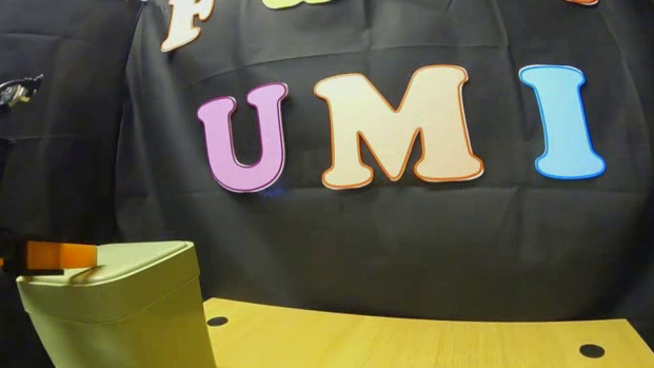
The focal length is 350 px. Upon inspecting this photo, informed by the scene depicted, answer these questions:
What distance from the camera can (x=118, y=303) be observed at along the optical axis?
0.913 feet

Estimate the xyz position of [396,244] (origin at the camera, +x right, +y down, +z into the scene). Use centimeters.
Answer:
(16.2, 15.2, 77.8)

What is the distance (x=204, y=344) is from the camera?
0.419 metres

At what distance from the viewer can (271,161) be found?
0.884 meters

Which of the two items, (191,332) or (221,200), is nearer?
(191,332)

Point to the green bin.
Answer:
(123,335)

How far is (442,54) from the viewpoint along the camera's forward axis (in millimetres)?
749

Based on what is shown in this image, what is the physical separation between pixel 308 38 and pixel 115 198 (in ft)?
2.907

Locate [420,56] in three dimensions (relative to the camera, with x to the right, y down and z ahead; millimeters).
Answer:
(216, -359, 765)

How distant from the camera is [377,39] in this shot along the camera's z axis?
0.801 metres

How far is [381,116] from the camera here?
2.602ft

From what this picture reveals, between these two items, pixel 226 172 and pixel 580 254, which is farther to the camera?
pixel 226 172

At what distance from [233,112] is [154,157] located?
32.3 cm

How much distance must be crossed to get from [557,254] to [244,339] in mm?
750

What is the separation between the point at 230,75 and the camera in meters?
0.930

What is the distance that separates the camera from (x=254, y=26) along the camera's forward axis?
2.991 ft

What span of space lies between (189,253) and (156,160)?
2.410 ft

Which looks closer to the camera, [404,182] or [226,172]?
[404,182]
